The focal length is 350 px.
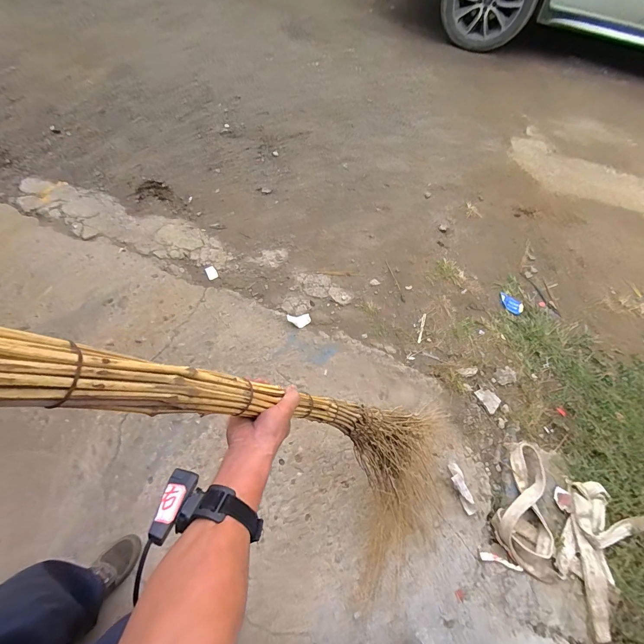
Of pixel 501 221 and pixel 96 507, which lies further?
pixel 501 221

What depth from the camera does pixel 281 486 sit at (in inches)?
45.49

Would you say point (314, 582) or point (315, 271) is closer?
point (314, 582)

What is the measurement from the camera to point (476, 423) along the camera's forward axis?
52.81 inches

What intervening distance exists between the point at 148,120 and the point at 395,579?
240.8 centimetres

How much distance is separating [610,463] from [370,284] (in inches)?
45.21

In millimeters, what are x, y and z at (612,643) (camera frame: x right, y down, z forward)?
(878, 972, 1049)

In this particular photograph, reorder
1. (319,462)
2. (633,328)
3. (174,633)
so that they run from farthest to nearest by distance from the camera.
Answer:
1. (633,328)
2. (319,462)
3. (174,633)

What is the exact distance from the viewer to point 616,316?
63.66 inches

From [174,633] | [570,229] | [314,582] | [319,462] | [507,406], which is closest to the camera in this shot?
[174,633]

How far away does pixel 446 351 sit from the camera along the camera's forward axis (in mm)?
1498

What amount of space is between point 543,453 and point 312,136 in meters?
1.976

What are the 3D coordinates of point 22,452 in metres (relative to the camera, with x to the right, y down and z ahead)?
(-0.970, 0.421, 1.122)

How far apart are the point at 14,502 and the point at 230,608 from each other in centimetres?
115.4

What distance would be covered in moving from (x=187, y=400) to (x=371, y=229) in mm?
1597

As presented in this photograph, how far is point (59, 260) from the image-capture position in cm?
150.9

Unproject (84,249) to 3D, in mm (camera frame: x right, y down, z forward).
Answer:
(-1051, -320, 1533)

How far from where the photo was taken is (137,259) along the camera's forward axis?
1.565 m

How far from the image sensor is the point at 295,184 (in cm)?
191.2

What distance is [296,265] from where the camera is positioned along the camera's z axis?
1.653m

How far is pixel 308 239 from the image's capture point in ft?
5.742

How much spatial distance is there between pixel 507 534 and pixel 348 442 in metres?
0.568

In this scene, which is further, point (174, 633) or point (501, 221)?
point (501, 221)
